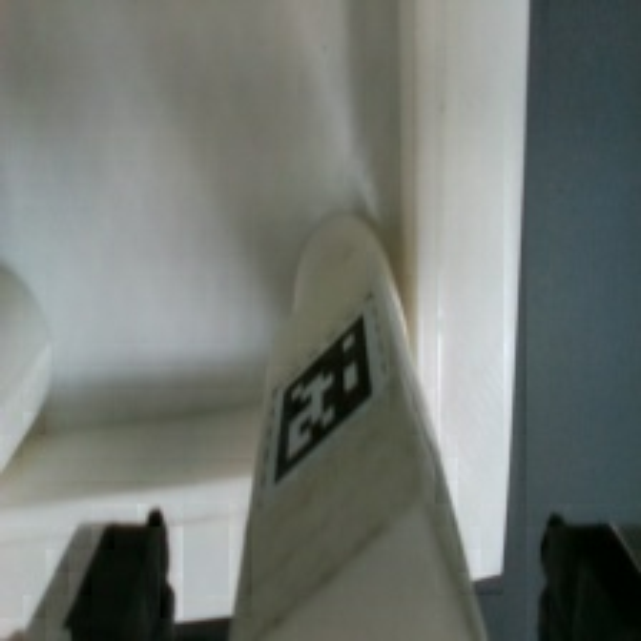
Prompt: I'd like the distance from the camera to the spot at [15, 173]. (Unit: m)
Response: 0.141 meters.

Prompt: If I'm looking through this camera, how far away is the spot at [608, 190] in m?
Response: 0.146 meters.

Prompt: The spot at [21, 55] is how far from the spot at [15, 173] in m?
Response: 0.021 meters.

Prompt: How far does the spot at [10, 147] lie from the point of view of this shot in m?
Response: 0.139 meters.

